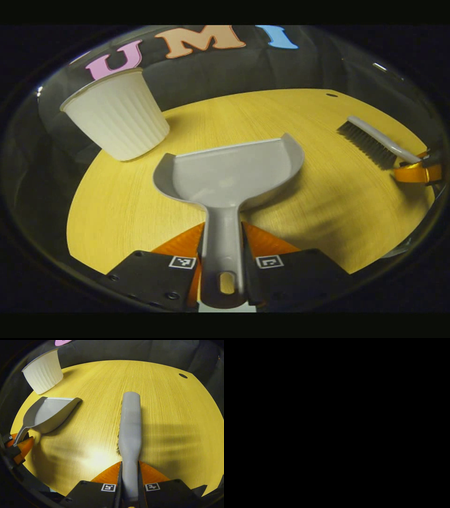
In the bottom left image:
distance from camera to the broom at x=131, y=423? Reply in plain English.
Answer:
133 mm.
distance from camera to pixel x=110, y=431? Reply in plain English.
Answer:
196 mm.
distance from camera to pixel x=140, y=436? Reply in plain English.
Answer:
123 mm.
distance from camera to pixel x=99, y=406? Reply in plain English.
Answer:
240 mm.
